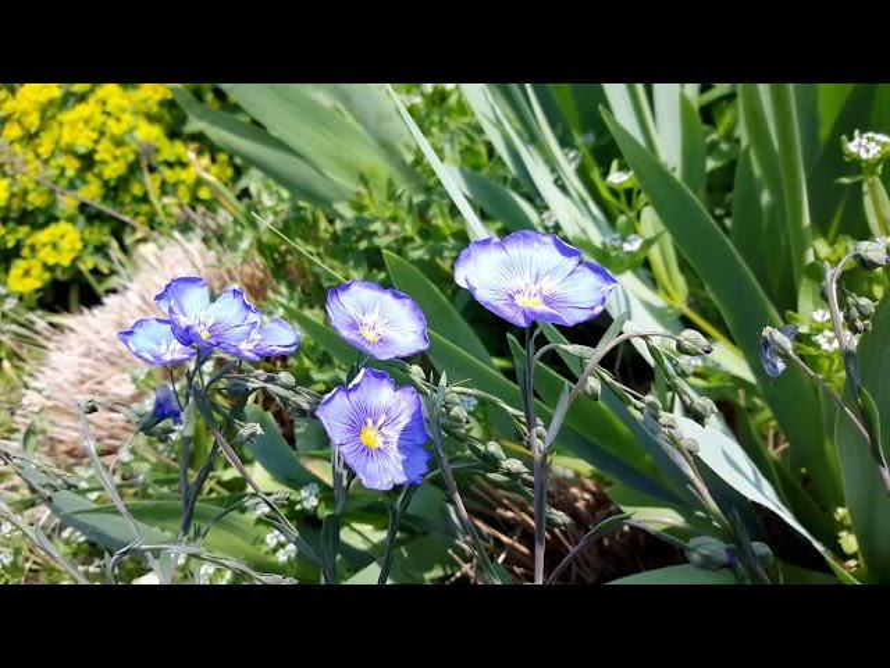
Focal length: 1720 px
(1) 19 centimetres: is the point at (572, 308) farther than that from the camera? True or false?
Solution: True.
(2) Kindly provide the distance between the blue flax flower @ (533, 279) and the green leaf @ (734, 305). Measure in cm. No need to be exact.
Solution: About 19 centimetres.
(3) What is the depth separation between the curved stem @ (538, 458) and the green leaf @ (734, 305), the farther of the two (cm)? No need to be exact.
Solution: About 19 centimetres.
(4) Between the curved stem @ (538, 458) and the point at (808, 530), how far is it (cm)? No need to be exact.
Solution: About 22 centimetres.
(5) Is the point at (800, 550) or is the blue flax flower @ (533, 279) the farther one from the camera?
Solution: The point at (800, 550).
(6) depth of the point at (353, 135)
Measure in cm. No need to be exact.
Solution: About 70 centimetres.
